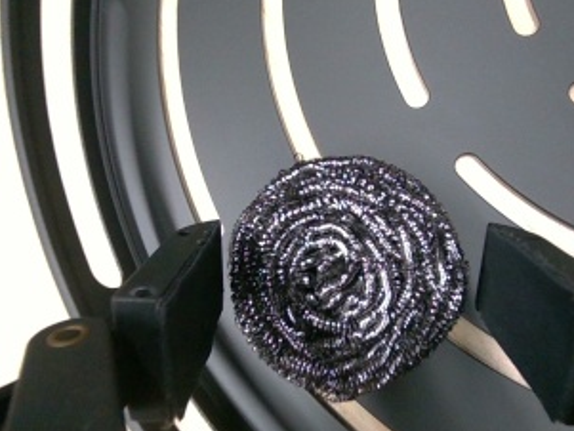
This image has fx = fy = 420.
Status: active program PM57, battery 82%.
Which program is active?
PM57

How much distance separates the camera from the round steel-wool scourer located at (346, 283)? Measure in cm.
Approx. 7.7 cm

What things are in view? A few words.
Metal scourer, slotted dark surface, gripper fingers

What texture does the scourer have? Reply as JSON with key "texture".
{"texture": "coiled, shiny metal strands"}

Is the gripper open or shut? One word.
Open

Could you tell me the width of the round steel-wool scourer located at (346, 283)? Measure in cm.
Approx. 4.7 cm

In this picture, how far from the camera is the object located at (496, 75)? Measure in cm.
Approx. 13.2 cm

